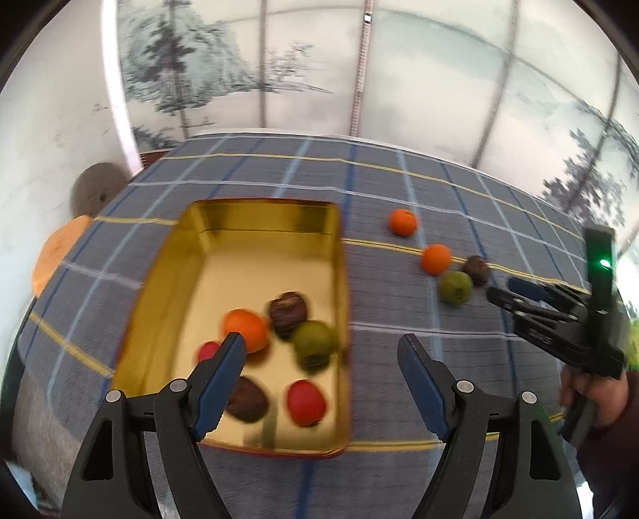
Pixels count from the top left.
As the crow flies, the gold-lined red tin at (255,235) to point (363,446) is 10 in.
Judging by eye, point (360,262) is 11 in from the camera.
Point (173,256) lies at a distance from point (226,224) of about 3 in.
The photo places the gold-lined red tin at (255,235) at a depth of 11 in.
